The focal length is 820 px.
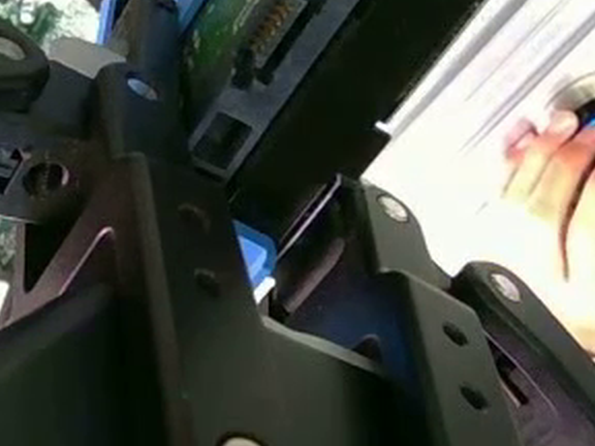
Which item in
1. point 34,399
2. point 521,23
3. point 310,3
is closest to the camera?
point 34,399

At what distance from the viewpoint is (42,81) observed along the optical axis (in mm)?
109

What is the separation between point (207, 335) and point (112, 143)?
35 millimetres

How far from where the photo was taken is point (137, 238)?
85 millimetres

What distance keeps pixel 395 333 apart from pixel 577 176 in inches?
15.08

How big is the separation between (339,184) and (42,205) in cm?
4.7

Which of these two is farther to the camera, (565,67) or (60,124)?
(565,67)

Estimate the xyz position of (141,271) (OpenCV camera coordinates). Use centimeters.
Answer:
(-1.6, 0.5, 8.2)

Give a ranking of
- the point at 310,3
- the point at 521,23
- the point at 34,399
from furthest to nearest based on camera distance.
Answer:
the point at 521,23 > the point at 310,3 > the point at 34,399

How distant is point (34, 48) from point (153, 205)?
0.036 m

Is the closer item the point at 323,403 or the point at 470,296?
the point at 323,403

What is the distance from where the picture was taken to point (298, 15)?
0.384 feet

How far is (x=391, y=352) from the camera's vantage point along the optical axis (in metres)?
0.099

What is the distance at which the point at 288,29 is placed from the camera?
118 mm

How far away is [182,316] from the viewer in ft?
0.254

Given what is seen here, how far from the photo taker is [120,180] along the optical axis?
0.094m

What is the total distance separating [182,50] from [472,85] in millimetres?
360

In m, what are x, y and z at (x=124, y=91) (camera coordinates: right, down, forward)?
(-0.024, -0.018, 0.112)

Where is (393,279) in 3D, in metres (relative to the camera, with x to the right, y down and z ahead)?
(0.012, 0.007, 0.108)

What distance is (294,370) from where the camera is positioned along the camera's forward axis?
90mm

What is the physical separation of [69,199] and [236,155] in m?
0.030

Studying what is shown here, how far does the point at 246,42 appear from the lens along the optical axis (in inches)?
4.74

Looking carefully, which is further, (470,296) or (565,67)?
(565,67)
